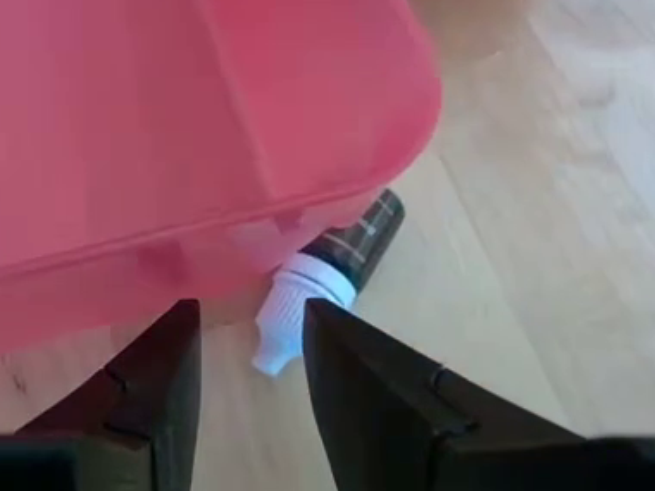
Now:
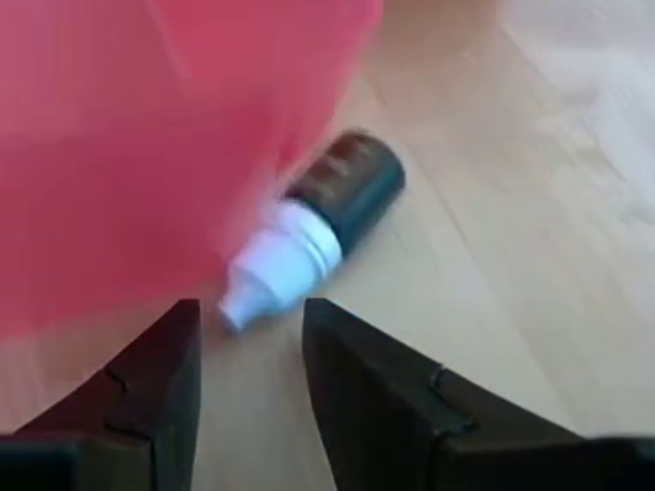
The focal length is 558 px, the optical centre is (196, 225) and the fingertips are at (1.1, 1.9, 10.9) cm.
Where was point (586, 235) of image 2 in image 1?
[587, 233]
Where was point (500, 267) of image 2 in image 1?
[507, 261]
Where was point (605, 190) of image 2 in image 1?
[609, 191]
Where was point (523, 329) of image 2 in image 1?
[522, 319]
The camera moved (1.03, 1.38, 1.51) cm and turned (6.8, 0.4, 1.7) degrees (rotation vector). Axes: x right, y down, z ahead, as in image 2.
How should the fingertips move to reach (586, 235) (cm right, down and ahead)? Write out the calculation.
Match in image 1: (587, 233)
Lens distortion: small
Without the rotation = (587, 233) rotated by (-6.8, -0.4, -1.7) degrees = (585, 288)
Shift in y = 288 - 235 = 53 px
Pixels from centre = 288 - 225 = 63 px
Depth = (focal length · move down - pixels from centre · move ahead) / shift = (558 · 1.38 - 63 · 1.51) / 53 = (770.04 - 95.13) / 53 = 674.91 / 53 = 12.7 cm
Right of the camera = (x - centre x) · depth / focal length = (586 - 196) · 12.7 / 558 = 8.9 cm
Down from the camera = (y - centre y) · depth / focal length = (235 - 225) · 12.7 / 558 = 0.2 cm
From the fingertips = (right, down, depth) - fingertips = (8.9, 0.2, 12.7) - (1.1, 1.9, 10.9) = (7.8, -1.7, 1.8) cm
If I closed now, would that point be between the fingertips? no
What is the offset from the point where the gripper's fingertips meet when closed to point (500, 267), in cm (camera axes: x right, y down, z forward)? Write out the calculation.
Match in image 1: (507, 261)
Lens distortion: small
Without the rotation = (507, 261) rotated by (-6.8, -0.4, -1.7) degrees = (508, 319)
Shift in y = 319 - 267 = 52 px
Pixels from centre = 319 - 225 = 94 px
Depth = (focal length · move down - pixels from centre · move ahead) / shift = (558 · 1.38 - 94 · 1.51) / 52 = (770.04 - 141.94) / 52 = 628.1 / 52 = 12.1 cm
Right of the camera = (x - centre x) · depth / focal length = (500 - 196) · 12.1 / 558 = 6.6 cm
Down from the camera = (y - centre y) · depth / focal length = (267 - 225) · 12.1 / 558 = 0.9 cm
From the fingertips = (right, down, depth) - fingertips = (6.6, 0.9, 12.1) - (1.1, 1.9, 10.9) = (5.5, -1.0, 1.2) cm
If I closed now, would that point be between the fingertips? no
